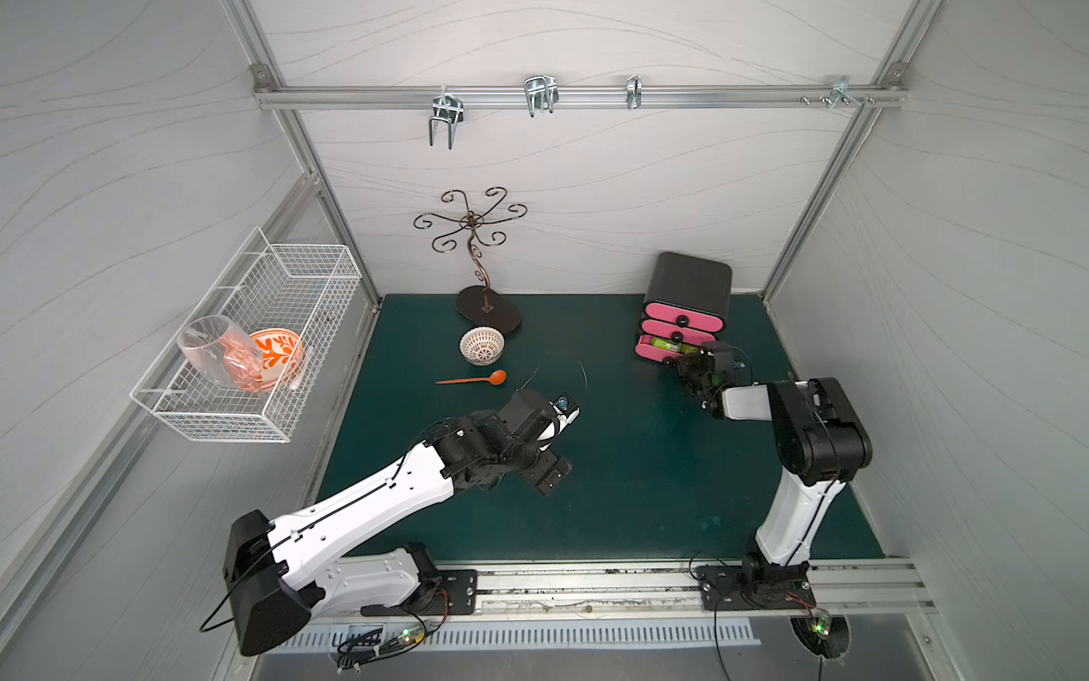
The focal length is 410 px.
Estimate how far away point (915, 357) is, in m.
0.773
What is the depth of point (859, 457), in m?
0.527
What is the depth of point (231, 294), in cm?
68.6
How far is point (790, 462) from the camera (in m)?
0.550
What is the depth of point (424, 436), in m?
0.508
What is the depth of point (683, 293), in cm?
103.0
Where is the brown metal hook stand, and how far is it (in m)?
(478, 306), 1.194 m
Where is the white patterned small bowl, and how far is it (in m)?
(481, 347), 1.104 m
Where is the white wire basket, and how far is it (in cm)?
(244, 364), 56.1 cm
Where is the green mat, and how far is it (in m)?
(646, 484), 0.892 m
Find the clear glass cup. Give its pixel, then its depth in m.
(234, 361), 0.560 m
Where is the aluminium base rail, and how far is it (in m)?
(592, 589), 0.768 m
